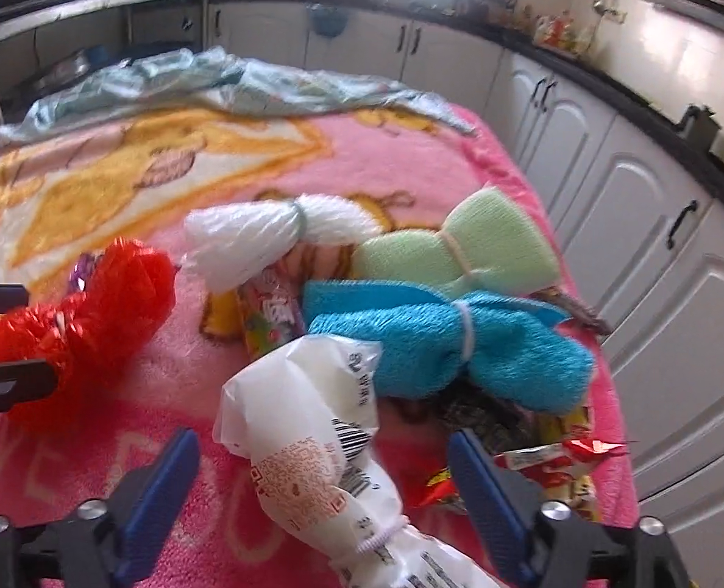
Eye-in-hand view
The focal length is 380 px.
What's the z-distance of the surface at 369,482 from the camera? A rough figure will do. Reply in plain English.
Along the camera's viewing axis, the surface at 369,482 is 116 mm out.
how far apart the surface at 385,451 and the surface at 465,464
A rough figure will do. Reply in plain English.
distance from the surface at 385,451 to the surface at 465,464 is roughly 87 mm
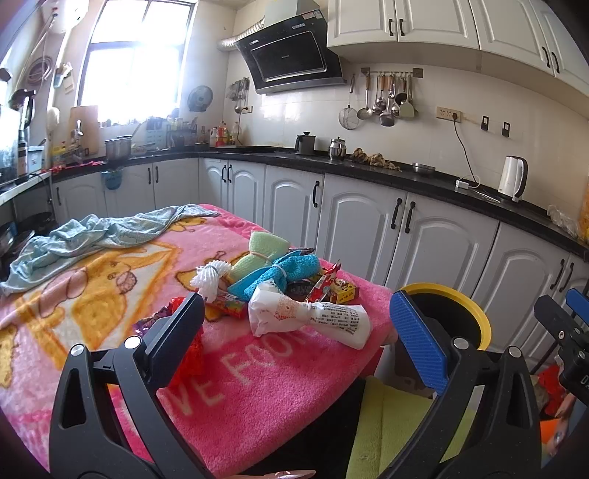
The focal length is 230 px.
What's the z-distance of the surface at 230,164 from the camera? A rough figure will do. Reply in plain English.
Along the camera's viewing axis, the surface at 230,164 is 1469 mm out.
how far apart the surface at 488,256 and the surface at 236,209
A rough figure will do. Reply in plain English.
distance from the surface at 488,256 to the surface at 236,209 is roughly 1483 mm
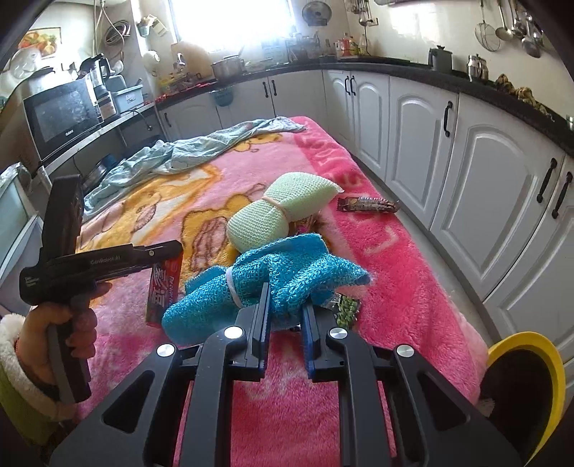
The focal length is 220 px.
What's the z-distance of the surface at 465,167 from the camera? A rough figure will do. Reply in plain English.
Along the camera's viewing axis, the surface at 465,167 is 508 mm out.
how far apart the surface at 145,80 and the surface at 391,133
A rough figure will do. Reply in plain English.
distance from the surface at 145,80 to the surface at 391,133 is roughly 1885 mm
